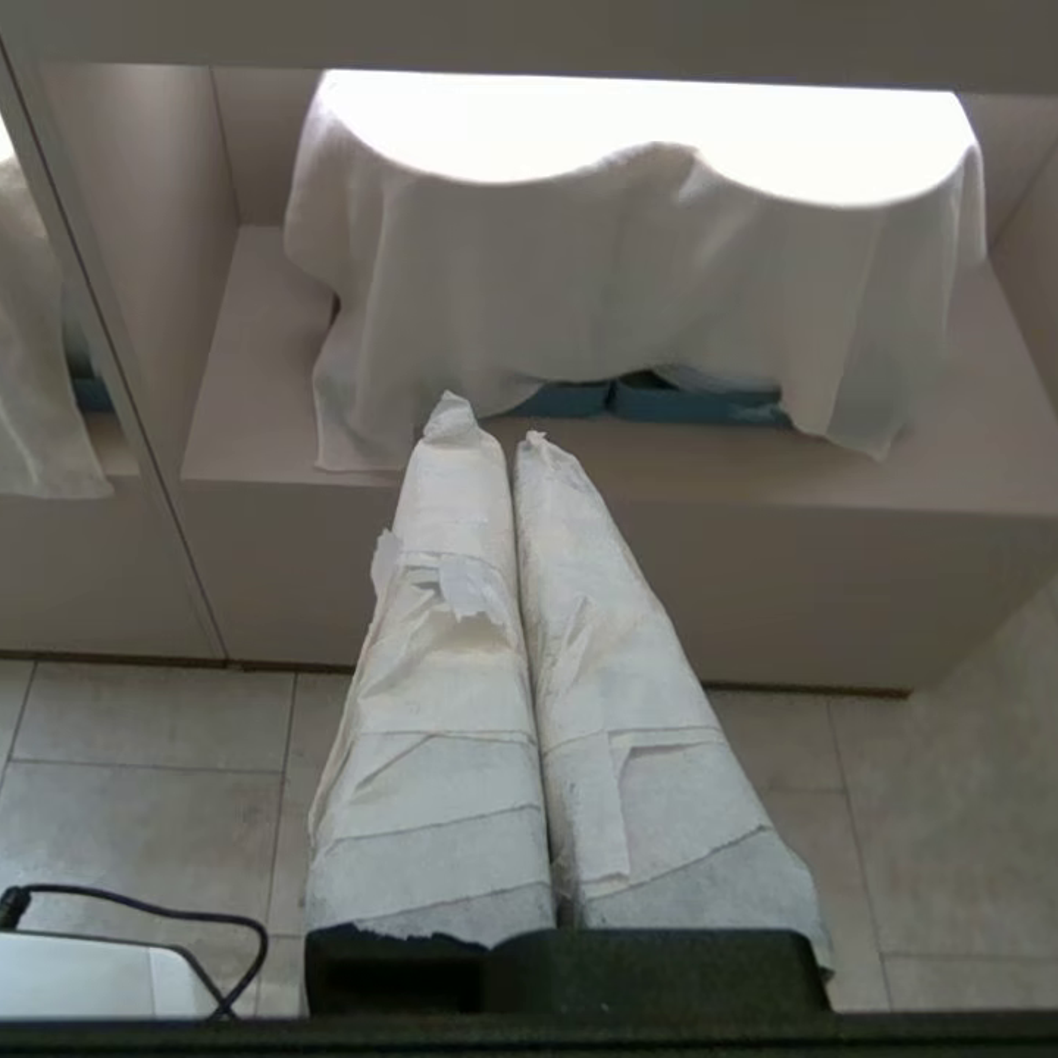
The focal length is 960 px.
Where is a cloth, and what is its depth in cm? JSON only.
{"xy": [567, 229], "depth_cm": 72.3}
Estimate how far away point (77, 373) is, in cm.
85.5
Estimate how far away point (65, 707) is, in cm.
115.4
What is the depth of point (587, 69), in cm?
51.0
